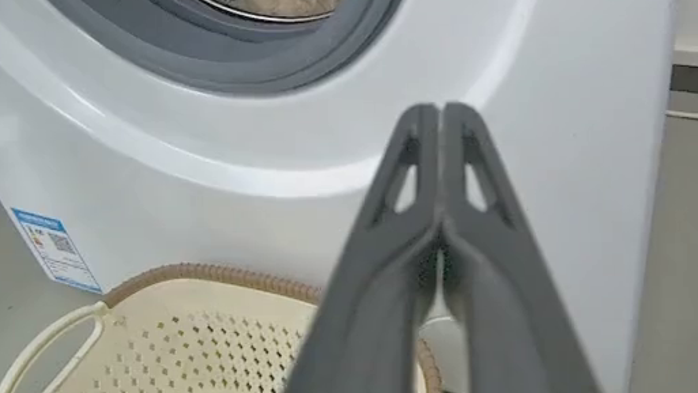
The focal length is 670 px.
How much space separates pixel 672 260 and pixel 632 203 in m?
0.38

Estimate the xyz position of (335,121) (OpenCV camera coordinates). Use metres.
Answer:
(-0.009, -0.052, 0.462)

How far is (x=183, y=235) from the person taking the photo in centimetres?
60.7

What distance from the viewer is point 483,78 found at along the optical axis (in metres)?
0.37

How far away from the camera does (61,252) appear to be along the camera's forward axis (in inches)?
28.90

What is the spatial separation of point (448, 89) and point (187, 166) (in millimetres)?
245

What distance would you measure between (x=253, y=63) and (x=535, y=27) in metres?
0.21

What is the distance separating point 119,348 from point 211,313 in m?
0.08

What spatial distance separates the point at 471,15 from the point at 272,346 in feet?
1.20

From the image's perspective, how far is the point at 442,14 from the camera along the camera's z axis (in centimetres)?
36.6

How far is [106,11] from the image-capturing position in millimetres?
502

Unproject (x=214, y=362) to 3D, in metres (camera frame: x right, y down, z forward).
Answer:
(-0.120, 0.148, 0.654)

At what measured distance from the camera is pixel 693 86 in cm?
87.1

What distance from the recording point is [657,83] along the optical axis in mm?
317

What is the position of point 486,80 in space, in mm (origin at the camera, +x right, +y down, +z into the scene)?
(78, -65, 368)

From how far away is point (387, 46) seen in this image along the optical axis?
401mm

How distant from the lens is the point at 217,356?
0.65m

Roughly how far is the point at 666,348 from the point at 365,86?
0.41m
